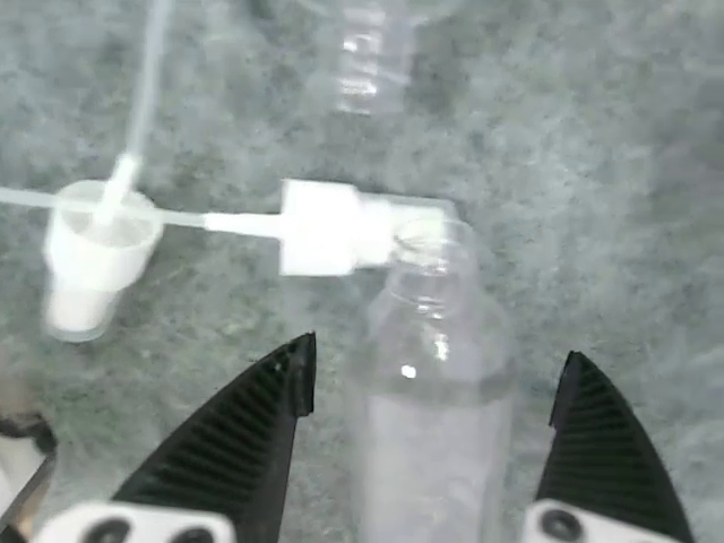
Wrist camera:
How far away does the spot at pixel x=648, y=459 sit from the point where this was shot? Reply in plain English.
About 88 millimeters.
I want to know how far the spot at pixel x=638, y=123 is from the camera. Reply in plain English.
About 131 millimeters from the camera.
Looking at this photo, would you say the spot at pixel x=700, y=496 is nearer to the camera than the spot at pixel x=635, y=65? Write 1 for yes and 0 for no.
0
For this image, determine the depth of the spot at pixel x=602, y=454. Reply in plain English.
It's 91 millimeters away.
Tell me how far into the scene the spot at pixel x=169, y=480 sits, measured from the camera. Reply in plain English.
Estimated at 84 millimeters.
How far is the spot at pixel x=188, y=91 from me, looking through this camera? Reply in plain English.
Estimated at 128 millimeters.
